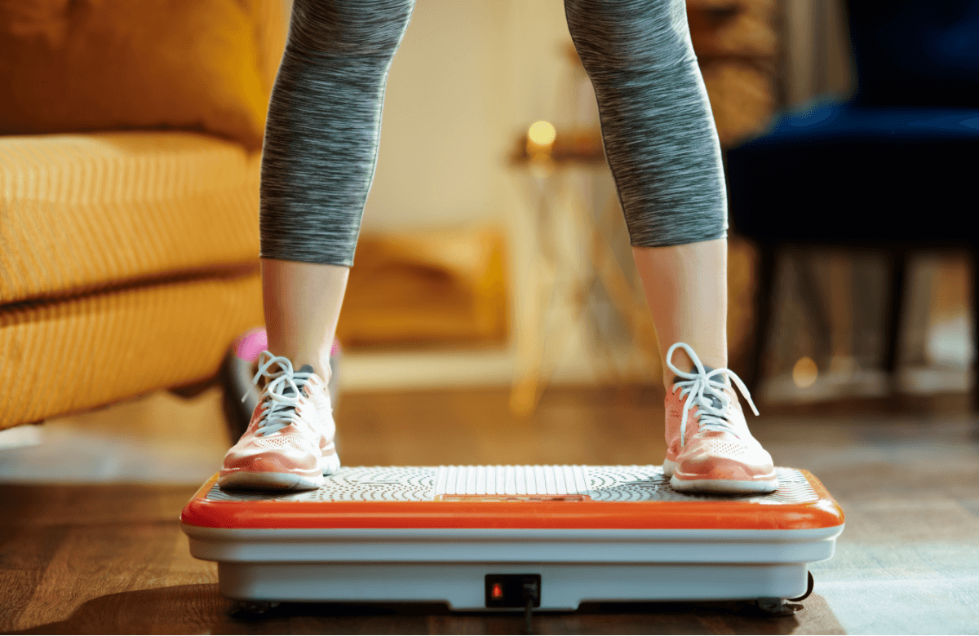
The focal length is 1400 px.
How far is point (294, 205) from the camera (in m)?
1.289
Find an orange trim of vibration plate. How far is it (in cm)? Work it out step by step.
Position in the image: (518, 514)
Edge pixels: (180, 514), (841, 514)
Apparent size = 841 - 180 = 661 px
Actual size: about 54.1 cm
Depth = focal length * actual size / apparent size = 1400 * 54.1 / 661 = 114.6 cm
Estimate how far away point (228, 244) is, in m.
1.753
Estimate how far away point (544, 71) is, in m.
3.071
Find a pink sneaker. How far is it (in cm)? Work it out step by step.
Position in the image: (711, 435)
Edge pixels: (675, 344), (735, 493)
Apparent size = sqrt((735 - 675)^2 + (493 - 344)^2) = 161 px
Actual size: about 14.1 cm
Depth = focal length * actual size / apparent size = 1400 * 14.1 / 161 = 122.6 cm
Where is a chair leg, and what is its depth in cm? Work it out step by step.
Position in the image: (763, 311)
Edge pixels: (753, 393), (768, 245)
Apparent size = sqrt((768 - 753)^2 + (393 - 245)^2) = 149 px
Actual size: about 24.6 cm
Depth = focal length * actual size / apparent size = 1400 * 24.6 / 149 = 231.1 cm
